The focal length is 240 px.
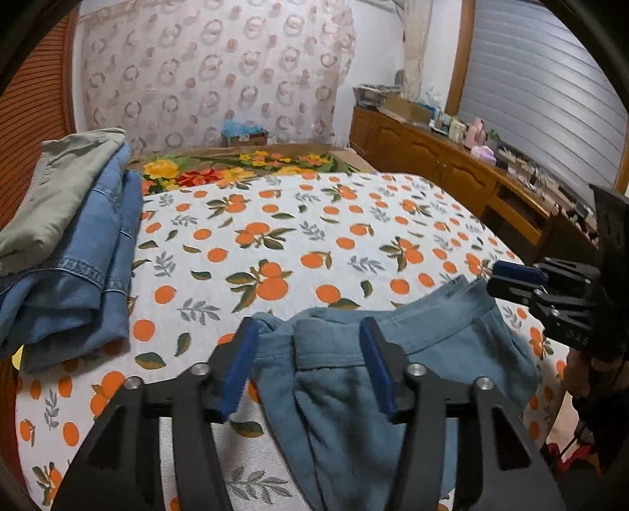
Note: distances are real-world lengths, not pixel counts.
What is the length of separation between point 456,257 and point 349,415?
9.58 inches

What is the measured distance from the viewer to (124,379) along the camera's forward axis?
12.2 cm

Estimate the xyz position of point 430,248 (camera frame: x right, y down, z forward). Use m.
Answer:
(0.151, -0.021, 0.275)

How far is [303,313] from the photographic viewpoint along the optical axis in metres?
0.175

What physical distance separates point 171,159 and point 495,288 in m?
1.321

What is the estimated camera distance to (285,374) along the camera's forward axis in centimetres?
13.8

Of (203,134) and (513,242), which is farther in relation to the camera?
(203,134)

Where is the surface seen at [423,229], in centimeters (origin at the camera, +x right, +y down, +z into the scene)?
(15.9, -4.9, 30.5)

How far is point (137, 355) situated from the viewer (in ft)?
0.455

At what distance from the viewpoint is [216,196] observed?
0.995 feet

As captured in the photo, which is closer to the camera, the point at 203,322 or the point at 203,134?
the point at 203,322

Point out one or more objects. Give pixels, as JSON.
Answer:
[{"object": "grey garment", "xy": [57, 190]}]

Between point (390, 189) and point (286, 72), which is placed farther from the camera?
point (286, 72)

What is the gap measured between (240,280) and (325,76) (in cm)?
206.8

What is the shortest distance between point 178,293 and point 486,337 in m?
0.272

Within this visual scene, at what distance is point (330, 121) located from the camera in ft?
6.091

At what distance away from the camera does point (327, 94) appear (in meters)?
1.669

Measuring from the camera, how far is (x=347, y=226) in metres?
0.284
